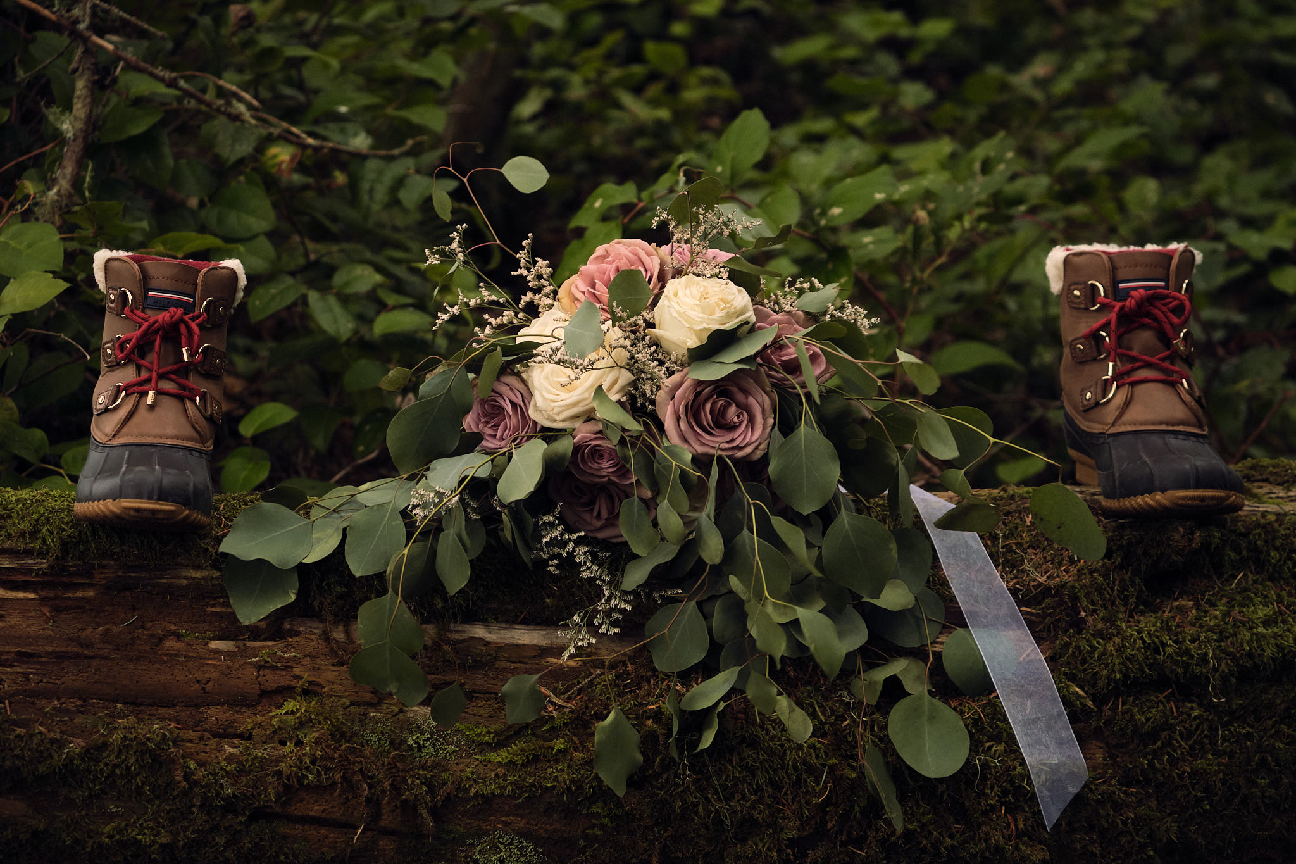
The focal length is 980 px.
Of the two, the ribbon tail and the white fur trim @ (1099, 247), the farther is the white fur trim.
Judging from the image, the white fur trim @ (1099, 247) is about 0.10 meters long.
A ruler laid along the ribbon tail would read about 0.18 meters.
